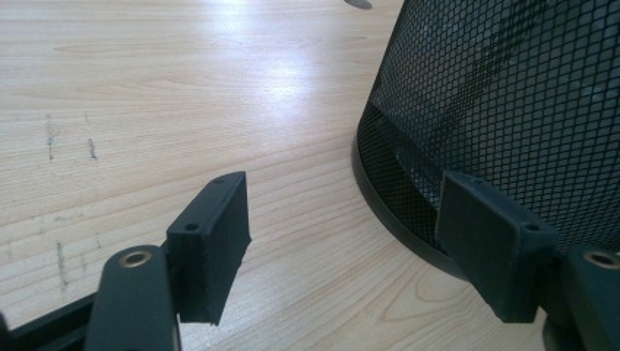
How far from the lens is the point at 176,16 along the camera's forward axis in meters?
0.345

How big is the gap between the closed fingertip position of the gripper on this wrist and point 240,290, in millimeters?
95

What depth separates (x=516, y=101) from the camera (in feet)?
0.493

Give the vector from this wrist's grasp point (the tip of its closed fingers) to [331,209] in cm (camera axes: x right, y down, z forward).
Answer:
(0.5, 1.7, 11.1)

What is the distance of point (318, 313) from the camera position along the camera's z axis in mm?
176

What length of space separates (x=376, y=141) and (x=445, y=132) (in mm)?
57

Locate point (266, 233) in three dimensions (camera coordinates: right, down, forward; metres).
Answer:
(-0.028, 0.036, 0.200)

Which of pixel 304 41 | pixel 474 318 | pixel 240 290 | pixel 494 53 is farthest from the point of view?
pixel 304 41

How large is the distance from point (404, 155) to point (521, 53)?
0.086 m

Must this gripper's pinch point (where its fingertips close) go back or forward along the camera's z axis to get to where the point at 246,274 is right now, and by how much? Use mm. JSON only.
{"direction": "forward", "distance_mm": 67}

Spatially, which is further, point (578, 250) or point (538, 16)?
point (538, 16)

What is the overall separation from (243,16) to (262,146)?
22.3 cm

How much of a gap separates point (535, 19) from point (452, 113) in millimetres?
55

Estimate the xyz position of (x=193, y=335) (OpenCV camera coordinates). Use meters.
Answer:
(-0.057, 0.078, 0.154)

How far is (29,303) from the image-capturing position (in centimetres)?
14.7

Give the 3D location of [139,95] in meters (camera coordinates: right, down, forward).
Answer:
(-0.136, -0.064, 0.251)

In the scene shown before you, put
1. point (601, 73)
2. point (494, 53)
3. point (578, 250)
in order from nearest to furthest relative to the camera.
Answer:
point (578, 250) → point (601, 73) → point (494, 53)

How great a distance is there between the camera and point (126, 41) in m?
0.293

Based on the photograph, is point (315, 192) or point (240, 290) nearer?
point (240, 290)

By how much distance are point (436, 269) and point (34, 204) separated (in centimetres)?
24.7

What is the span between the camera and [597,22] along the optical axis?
0.122 metres

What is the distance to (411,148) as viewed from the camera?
204mm

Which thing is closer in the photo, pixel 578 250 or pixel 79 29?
pixel 578 250

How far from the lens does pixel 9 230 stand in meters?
0.164

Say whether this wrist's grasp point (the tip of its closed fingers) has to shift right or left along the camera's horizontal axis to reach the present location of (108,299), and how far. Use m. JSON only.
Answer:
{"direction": "left", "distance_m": 0.044}

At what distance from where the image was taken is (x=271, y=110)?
27.9 cm

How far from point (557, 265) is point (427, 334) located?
0.138m
